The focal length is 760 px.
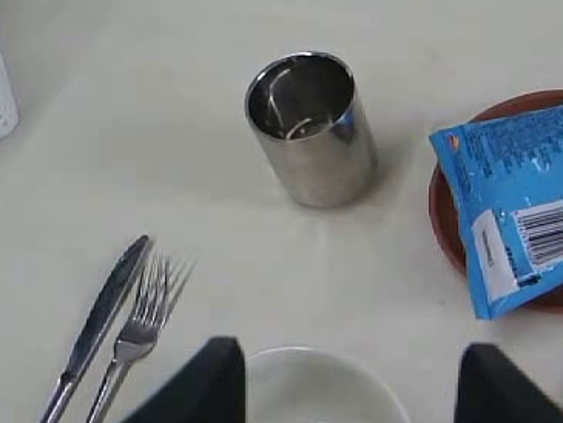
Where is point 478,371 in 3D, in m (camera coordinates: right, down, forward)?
(0.027, 0.022, 0.104)

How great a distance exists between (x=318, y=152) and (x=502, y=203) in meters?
0.107

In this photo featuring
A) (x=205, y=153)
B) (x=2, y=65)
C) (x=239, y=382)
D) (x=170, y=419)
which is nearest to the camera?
(x=170, y=419)

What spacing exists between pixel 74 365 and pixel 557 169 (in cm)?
31.3

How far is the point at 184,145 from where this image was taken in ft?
1.811

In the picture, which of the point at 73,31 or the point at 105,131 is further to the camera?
the point at 73,31

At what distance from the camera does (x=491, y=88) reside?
50.1cm

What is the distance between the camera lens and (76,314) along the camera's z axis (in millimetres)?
506

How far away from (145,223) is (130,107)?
108mm

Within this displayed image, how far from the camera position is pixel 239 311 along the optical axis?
47.2 cm

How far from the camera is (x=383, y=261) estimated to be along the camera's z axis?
46.1cm

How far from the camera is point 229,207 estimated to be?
513 mm

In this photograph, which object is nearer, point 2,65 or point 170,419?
point 170,419

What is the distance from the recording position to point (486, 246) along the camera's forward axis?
0.402 metres

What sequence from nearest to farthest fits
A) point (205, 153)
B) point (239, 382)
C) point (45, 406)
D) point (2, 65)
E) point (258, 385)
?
point (239, 382) < point (258, 385) < point (45, 406) < point (205, 153) < point (2, 65)

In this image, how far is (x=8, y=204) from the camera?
0.572 m

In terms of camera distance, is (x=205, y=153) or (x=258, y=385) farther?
(x=205, y=153)

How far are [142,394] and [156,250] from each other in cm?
9.7

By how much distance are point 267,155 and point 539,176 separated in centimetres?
15.6

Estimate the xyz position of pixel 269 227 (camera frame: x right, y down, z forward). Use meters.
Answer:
(-0.008, 0.011, 0.496)

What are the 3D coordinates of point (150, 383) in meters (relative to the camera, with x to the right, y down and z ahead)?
(-0.078, 0.103, 0.465)

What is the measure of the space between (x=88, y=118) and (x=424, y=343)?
31.9cm

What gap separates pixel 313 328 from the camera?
0.452m
